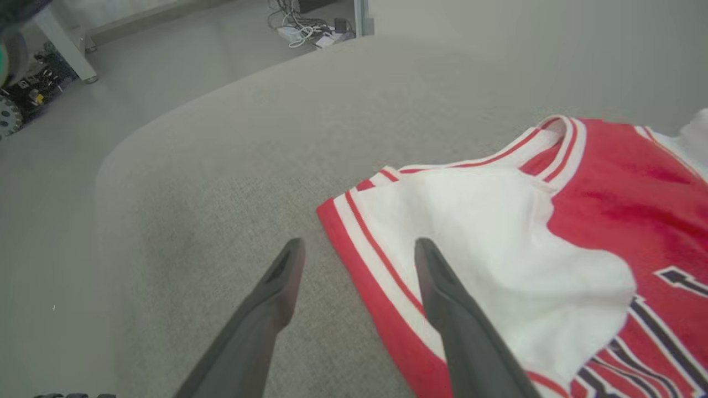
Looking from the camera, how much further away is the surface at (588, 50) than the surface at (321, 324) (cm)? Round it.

~33 cm

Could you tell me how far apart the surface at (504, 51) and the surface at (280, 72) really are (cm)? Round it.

~53 cm

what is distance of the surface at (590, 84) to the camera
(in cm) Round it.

~51 cm

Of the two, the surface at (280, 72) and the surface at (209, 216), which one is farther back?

the surface at (280, 72)

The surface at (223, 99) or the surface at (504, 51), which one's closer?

the surface at (223, 99)

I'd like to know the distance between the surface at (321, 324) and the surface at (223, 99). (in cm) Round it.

~34 cm

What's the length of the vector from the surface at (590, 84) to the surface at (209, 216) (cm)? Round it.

~69 cm

